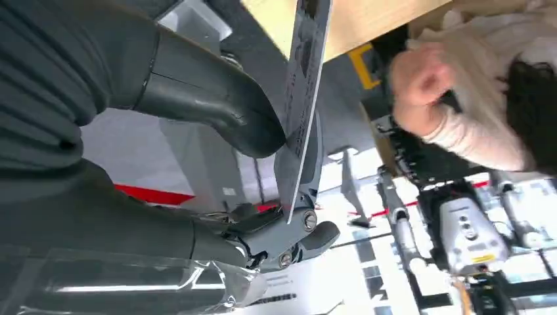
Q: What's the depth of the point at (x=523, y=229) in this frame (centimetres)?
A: 149.9 centimetres
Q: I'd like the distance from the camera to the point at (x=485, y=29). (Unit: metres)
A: 0.746 metres
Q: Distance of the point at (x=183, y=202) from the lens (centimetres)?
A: 106.8 centimetres
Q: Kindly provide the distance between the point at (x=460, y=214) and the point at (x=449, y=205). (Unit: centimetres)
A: 6.8 centimetres
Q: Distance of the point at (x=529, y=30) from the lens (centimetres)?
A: 69.6 centimetres
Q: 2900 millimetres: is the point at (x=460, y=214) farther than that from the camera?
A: no
